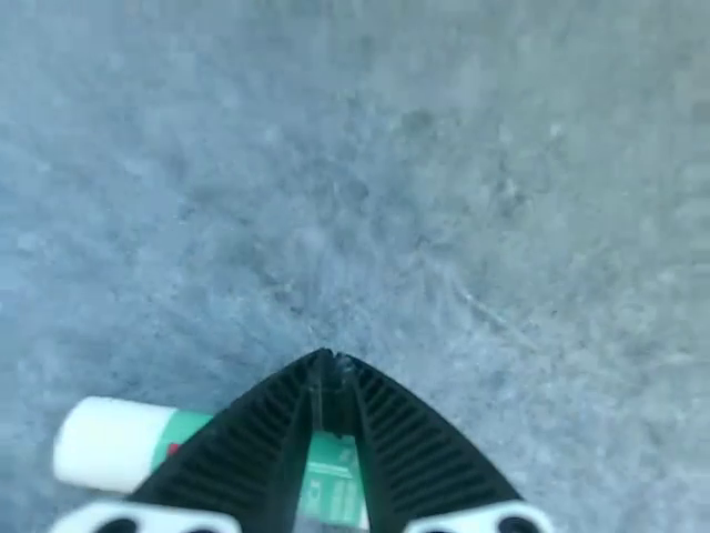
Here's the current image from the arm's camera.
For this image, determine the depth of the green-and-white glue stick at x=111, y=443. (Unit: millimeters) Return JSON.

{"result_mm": 118}

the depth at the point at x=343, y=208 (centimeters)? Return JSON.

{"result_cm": 13.4}

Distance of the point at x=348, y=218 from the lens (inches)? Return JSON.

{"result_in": 5.3}

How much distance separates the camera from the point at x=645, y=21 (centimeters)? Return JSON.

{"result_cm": 13.9}

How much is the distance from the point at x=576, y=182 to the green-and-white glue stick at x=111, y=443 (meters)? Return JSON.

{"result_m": 0.134}

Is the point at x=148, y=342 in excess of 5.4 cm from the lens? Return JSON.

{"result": true}

